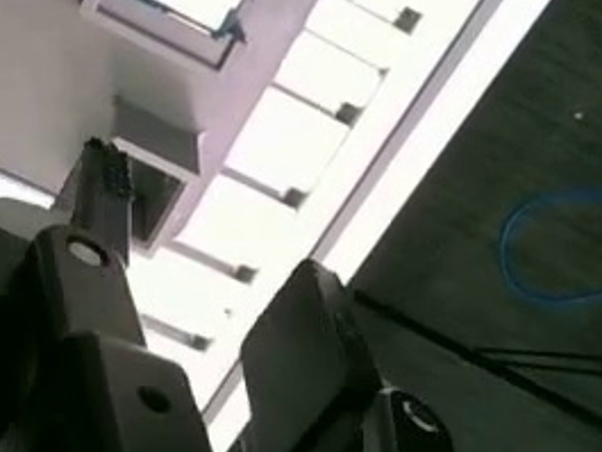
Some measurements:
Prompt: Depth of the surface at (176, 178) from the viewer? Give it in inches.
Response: 12.7 inches

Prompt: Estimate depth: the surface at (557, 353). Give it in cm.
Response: 151.7 centimetres

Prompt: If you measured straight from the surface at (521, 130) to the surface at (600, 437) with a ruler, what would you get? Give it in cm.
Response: 58.0 centimetres

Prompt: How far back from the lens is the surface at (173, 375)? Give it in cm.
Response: 9.6 centimetres

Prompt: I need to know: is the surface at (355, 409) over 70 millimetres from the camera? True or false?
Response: true

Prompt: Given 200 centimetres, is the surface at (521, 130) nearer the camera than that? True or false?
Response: true

